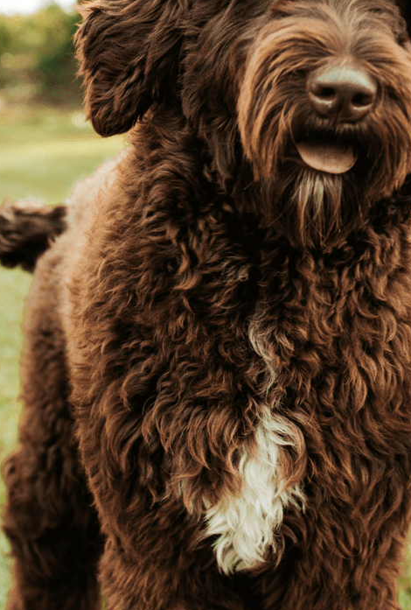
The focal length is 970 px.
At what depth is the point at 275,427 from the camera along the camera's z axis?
6.91 ft

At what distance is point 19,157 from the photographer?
64.0ft

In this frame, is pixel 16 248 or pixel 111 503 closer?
pixel 111 503

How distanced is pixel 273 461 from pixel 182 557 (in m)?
0.35

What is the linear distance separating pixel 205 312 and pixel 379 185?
47 centimetres

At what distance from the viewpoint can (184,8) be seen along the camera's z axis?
214 centimetres

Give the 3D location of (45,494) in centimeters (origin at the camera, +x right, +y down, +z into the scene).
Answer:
(-49, 58, 301)

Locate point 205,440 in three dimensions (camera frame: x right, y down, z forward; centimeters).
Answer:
(0, 29, 211)

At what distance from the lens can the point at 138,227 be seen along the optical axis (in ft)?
7.23

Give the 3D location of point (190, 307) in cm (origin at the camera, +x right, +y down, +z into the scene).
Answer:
(-3, 1, 212)

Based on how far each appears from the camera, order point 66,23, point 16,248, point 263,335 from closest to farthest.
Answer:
1. point 263,335
2. point 16,248
3. point 66,23

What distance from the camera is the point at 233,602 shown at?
2.35 m

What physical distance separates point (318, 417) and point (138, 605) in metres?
0.66

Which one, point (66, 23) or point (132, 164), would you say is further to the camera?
point (66, 23)

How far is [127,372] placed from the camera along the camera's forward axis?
7.24ft

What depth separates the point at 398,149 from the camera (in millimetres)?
1909

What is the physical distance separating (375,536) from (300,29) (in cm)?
119

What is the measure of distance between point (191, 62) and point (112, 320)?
23.7 inches

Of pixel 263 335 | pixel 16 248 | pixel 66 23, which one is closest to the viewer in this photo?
pixel 263 335

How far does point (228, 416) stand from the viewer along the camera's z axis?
6.89 ft

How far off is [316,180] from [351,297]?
1.08ft

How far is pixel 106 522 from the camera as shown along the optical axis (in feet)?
7.89

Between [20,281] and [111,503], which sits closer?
[111,503]
